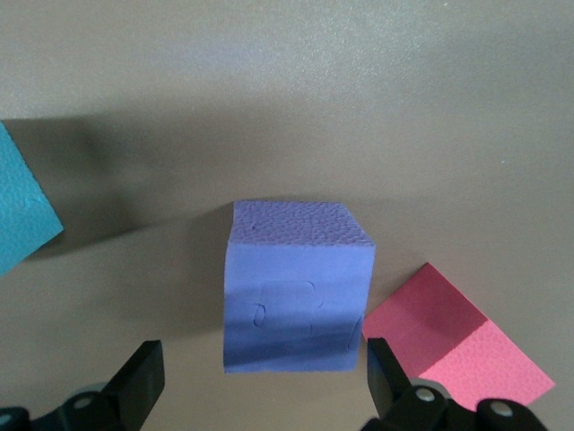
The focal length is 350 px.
(1) sideways move needed to align with the red cube seen at (453, 347) in meters? Format: JSON Use signs: + is left.
Solution: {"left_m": -0.087}
